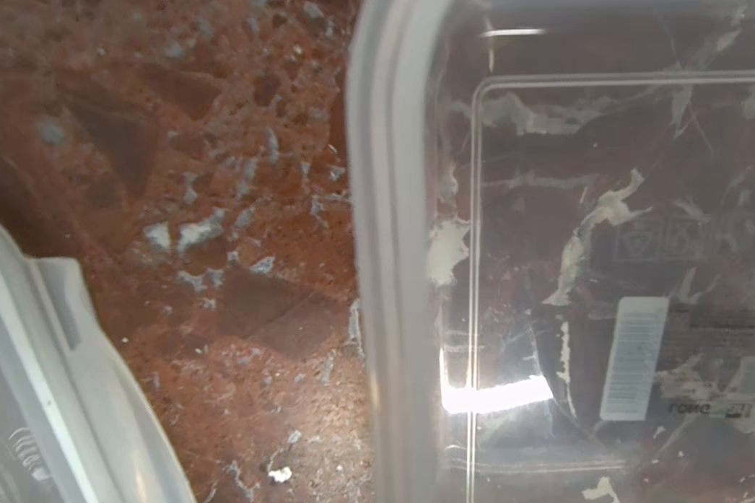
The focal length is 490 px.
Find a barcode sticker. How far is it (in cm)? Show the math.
Pixel: (641, 317)
Edges: (623, 420), (645, 297)
Apparent size = √((645 − 623)² + (420 − 297)²) = 125 px
True size ≈ 4.0 cm
Distance = focal length × true size ÷ apparent size = 490 × 4.0 ÷ 125 = 15.7 cm
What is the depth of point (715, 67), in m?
0.128
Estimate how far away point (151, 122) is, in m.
0.113
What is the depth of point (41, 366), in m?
0.118
